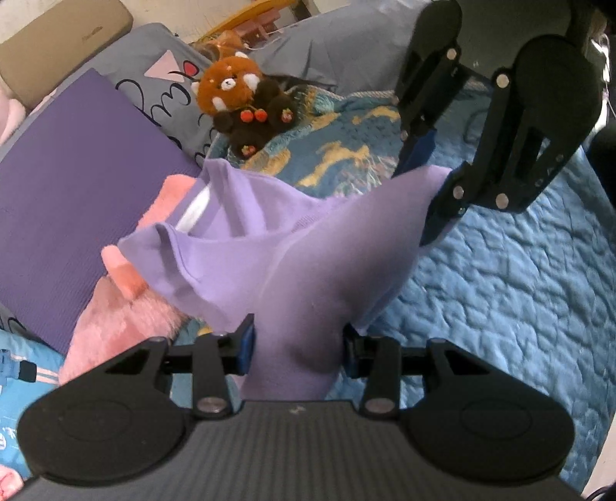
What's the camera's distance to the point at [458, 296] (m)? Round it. 0.18 meters
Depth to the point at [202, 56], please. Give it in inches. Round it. 22 inches
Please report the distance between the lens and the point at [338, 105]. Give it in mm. 499 millimeters
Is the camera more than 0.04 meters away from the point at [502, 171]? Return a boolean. true
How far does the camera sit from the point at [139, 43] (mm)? 473 millimeters
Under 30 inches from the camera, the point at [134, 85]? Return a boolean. true
